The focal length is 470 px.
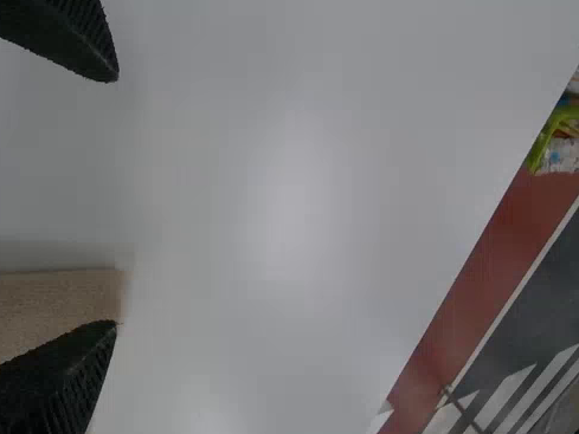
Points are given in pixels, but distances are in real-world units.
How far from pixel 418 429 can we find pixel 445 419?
1.246 ft

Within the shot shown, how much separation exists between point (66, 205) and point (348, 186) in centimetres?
20.6

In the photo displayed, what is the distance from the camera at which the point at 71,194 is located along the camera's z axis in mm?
268

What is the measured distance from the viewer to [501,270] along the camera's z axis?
275.7 centimetres

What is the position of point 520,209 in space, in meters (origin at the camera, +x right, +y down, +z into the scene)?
(1.224, -0.037, 2.418)

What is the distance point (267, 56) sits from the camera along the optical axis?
273 millimetres

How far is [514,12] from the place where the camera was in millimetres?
349

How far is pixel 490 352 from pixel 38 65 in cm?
393.3

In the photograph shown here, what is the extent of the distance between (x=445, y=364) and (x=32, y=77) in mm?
3426

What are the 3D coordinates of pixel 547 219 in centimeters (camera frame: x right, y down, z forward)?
(151.3, 1.5, 266.8)

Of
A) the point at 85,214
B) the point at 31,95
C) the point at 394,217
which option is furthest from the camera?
the point at 394,217

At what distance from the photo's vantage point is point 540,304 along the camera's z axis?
354.3cm

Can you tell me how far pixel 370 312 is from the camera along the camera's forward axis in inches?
20.34

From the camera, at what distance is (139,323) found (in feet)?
1.17

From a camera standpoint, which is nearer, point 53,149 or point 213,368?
point 53,149

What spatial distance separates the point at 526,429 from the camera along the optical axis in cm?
645.5

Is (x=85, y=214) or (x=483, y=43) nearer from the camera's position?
(x=85, y=214)

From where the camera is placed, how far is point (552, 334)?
4.21m

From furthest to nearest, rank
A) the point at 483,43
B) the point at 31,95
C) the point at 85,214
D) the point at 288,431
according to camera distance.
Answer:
1. the point at 288,431
2. the point at 483,43
3. the point at 85,214
4. the point at 31,95

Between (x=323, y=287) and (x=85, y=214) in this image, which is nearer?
(x=85, y=214)

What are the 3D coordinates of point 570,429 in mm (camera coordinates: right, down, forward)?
(5028, 3825, 8239)

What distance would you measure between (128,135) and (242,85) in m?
0.07

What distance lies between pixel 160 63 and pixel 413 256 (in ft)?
1.11
